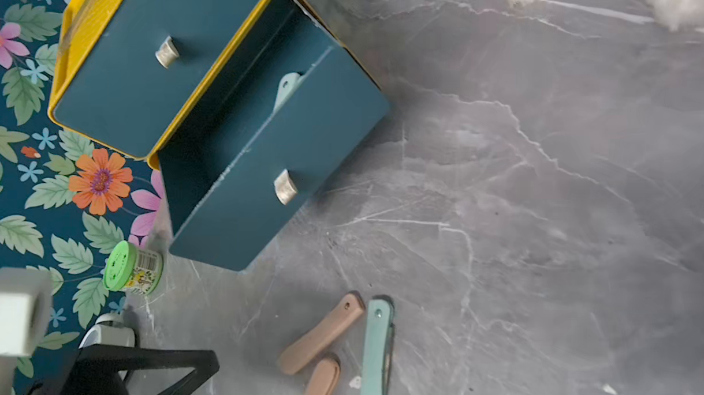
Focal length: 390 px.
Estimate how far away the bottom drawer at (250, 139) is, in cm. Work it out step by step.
Real size: about 18.1 cm
Edges: (173, 226), (337, 43)
Apparent size = sqrt((337 - 173)^2 + (226 - 43)^2) = 246 px
Distance = focal length * real size / apparent size = 390 * 18.1 / 246 = 28.7 cm
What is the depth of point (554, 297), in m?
0.25
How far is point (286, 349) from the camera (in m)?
0.36
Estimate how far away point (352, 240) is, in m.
0.37
